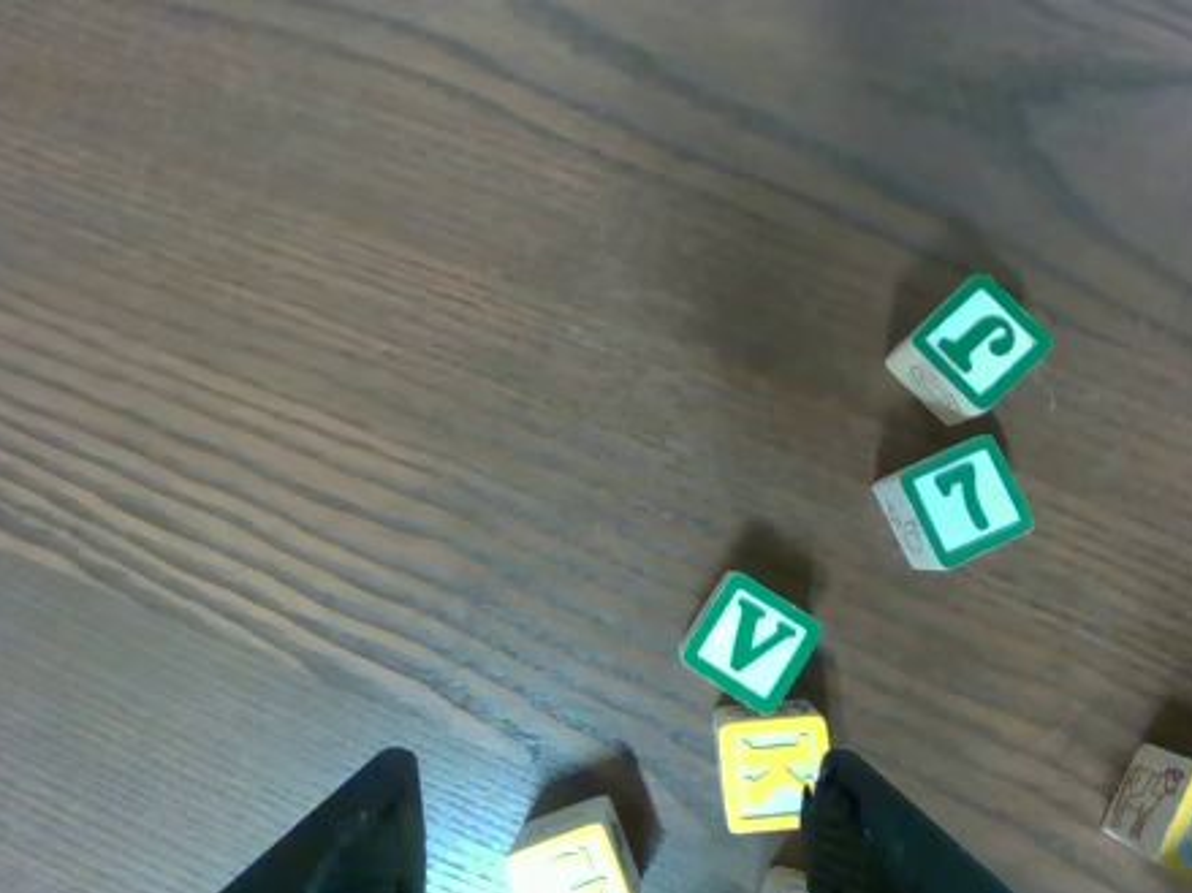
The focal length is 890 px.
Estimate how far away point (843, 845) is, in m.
0.07
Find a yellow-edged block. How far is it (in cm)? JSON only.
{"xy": [772, 747], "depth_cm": 24.5}
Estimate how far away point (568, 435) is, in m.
0.29
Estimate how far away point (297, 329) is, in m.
0.29
